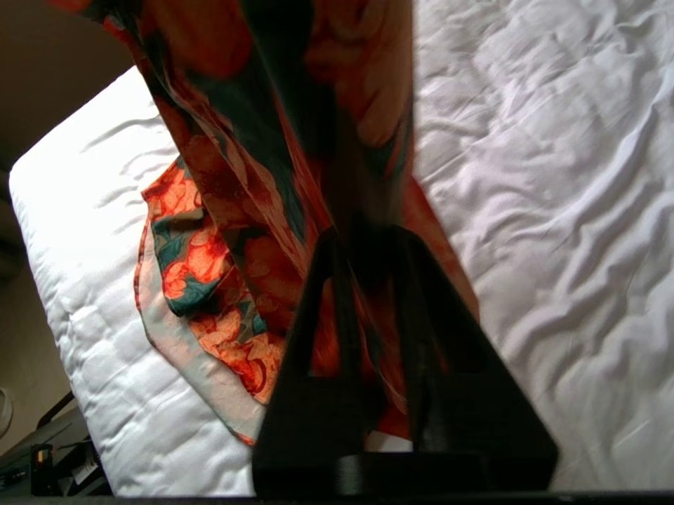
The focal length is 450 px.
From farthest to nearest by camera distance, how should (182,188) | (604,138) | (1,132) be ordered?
(1,132) > (182,188) > (604,138)

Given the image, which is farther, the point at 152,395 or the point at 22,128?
the point at 22,128

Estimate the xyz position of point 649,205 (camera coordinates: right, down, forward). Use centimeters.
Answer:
(33.9, -5.1, 49.0)

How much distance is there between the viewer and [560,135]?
21.72 inches

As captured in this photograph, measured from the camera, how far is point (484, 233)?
52.8 cm

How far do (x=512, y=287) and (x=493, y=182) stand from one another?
5.36 inches

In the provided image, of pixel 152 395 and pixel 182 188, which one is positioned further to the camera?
pixel 182 188

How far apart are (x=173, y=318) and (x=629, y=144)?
595 millimetres

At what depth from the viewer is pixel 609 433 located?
41.7 centimetres

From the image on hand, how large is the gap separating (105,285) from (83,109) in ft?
1.248

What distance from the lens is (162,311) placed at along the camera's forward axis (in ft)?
1.955

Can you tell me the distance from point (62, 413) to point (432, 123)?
0.991 m

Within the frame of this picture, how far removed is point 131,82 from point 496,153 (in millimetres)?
634

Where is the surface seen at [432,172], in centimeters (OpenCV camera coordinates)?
(12.1, -10.1, 57.9)

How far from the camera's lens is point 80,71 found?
147.3cm

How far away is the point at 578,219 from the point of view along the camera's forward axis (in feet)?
1.651

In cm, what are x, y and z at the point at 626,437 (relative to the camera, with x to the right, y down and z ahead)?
(26.5, 17.0, 41.2)

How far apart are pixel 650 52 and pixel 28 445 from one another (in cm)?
129.0

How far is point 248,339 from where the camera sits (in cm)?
55.0

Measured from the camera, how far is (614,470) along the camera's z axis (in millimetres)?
405

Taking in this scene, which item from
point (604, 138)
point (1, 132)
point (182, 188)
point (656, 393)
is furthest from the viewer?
point (1, 132)

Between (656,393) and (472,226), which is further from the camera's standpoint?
(472,226)

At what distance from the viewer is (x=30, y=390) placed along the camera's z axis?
134.8cm
